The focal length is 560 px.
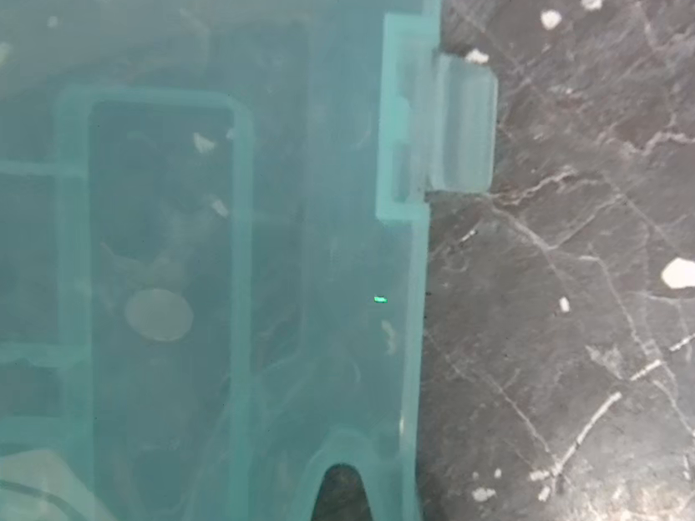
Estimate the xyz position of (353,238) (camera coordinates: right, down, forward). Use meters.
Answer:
(0.002, -0.003, 0.092)

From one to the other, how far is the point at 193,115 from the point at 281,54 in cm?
1.7

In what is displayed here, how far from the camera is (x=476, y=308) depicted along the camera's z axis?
0.092 meters

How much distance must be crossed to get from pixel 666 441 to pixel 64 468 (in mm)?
104

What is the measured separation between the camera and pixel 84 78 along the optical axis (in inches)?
3.70

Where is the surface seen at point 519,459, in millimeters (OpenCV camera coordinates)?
(30, 32, 94)

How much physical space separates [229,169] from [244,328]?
2.5cm

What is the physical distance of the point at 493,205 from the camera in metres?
0.091

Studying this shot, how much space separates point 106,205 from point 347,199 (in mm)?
40

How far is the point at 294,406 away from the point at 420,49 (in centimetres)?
5.8

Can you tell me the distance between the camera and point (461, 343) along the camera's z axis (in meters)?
0.093

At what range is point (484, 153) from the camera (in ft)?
0.295

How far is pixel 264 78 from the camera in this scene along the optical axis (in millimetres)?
91

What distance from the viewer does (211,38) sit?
9.1 centimetres

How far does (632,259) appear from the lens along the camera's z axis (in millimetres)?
89

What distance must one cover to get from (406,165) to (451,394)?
37 mm

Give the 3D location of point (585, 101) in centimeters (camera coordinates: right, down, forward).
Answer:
(3.8, -2.4, 8.8)

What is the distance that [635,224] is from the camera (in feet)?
0.290
